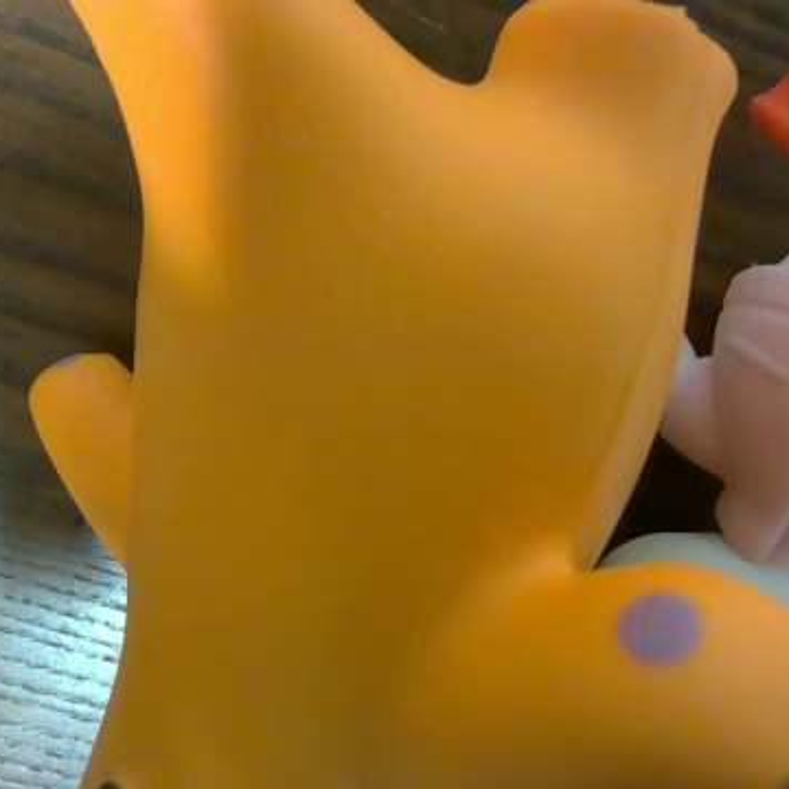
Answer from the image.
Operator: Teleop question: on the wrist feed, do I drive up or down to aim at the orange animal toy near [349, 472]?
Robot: In the picture, up.
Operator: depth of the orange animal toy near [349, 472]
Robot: Approximately 73 millimeters.
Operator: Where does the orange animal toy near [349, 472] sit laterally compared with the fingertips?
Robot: I'd say 5 millimeters to the right.
